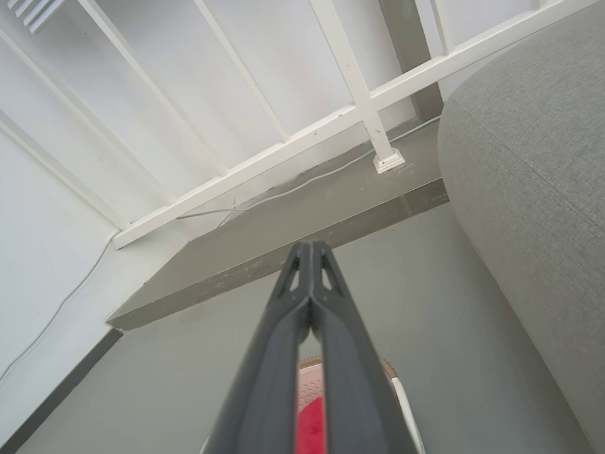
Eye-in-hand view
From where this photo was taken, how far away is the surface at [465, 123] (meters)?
0.376 m
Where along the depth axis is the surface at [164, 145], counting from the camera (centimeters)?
101.3 cm
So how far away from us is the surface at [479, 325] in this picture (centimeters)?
50.3 cm
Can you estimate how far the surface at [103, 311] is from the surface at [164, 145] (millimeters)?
582 mm
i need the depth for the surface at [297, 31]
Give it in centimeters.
83.4 cm
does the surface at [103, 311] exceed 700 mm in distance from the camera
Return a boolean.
true
